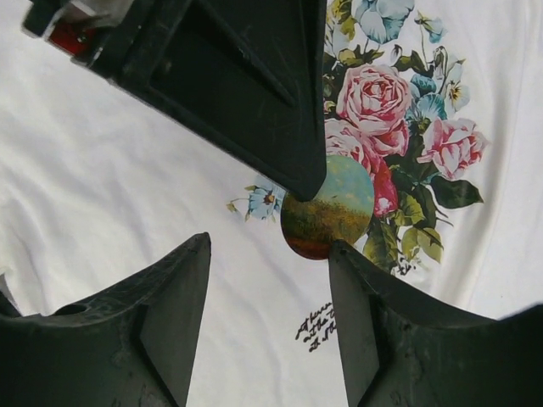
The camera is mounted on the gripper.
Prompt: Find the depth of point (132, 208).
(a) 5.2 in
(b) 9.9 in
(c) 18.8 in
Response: (b) 9.9 in

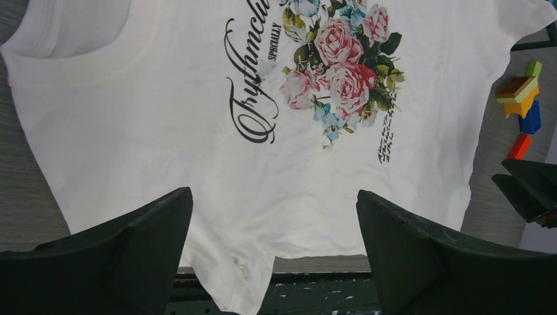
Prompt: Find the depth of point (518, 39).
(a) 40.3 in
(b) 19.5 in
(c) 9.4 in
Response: (b) 19.5 in

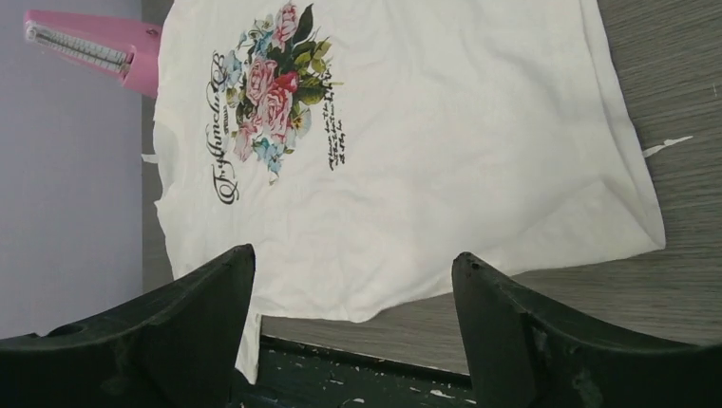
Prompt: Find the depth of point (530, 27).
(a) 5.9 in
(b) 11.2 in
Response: (b) 11.2 in

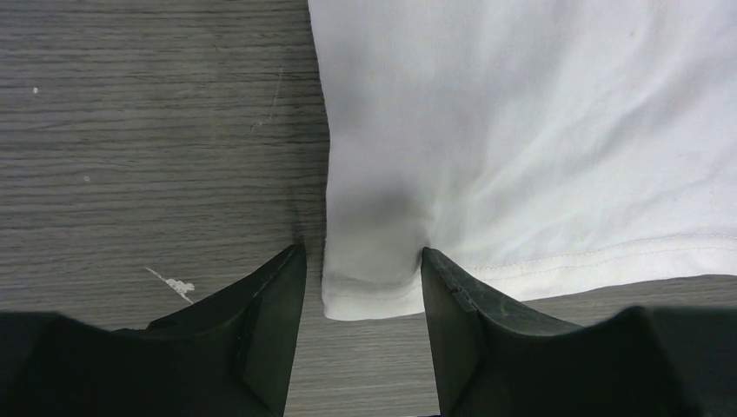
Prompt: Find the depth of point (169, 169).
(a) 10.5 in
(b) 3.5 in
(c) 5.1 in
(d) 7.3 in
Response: (c) 5.1 in

